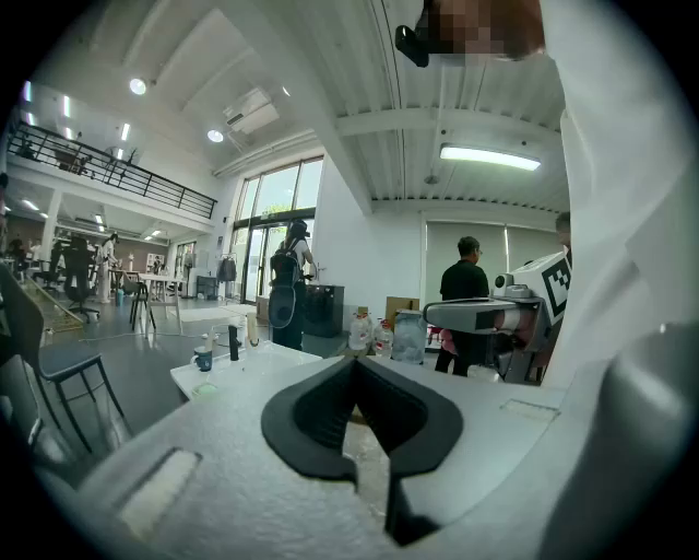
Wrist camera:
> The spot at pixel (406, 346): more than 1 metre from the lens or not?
Yes.
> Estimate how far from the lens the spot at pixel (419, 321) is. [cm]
The camera is 238.9 centimetres from the spot at pixel (419, 321).
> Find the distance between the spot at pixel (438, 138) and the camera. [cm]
Estimated at 128.5 centimetres.
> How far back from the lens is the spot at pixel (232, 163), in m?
The depth is 4.309 metres.
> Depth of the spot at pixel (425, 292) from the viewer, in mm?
The camera is 2926 millimetres from the spot at pixel (425, 292).
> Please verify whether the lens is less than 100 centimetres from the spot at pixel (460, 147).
No.
